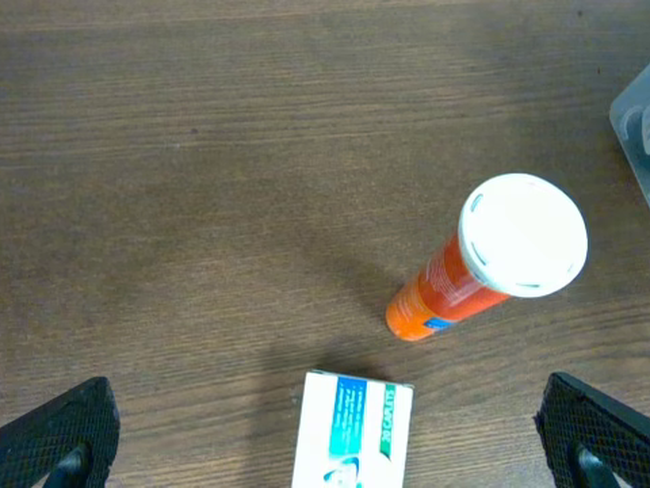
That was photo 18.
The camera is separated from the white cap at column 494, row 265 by 11.3 centimetres.
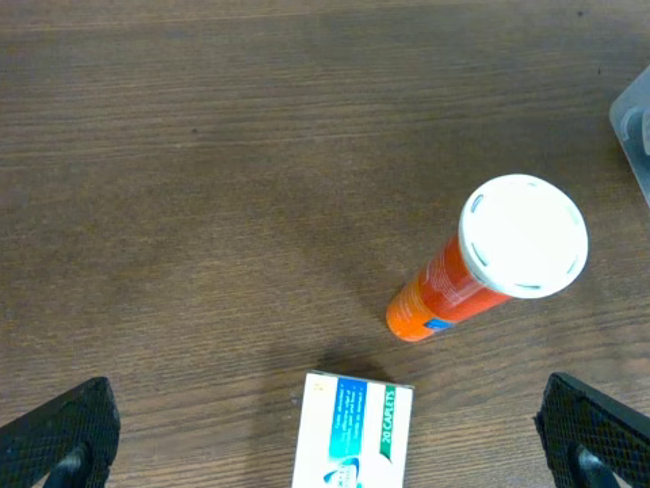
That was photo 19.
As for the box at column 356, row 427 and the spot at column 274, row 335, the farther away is the spot at column 274, row 335.
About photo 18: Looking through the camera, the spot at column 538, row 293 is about 11.2 centimetres away.
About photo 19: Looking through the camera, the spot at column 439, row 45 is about 30.9 centimetres away.
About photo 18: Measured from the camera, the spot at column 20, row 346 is 23.2 centimetres away.
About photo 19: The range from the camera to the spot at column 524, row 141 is 28.6 centimetres.
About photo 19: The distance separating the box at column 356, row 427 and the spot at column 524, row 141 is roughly 21.0 centimetres.
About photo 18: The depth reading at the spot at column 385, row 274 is 25.2 centimetres.
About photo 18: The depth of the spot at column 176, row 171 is 26.9 centimetres.
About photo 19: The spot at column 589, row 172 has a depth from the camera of 27.9 centimetres.
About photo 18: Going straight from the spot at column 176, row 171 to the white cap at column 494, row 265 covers 21.2 centimetres.
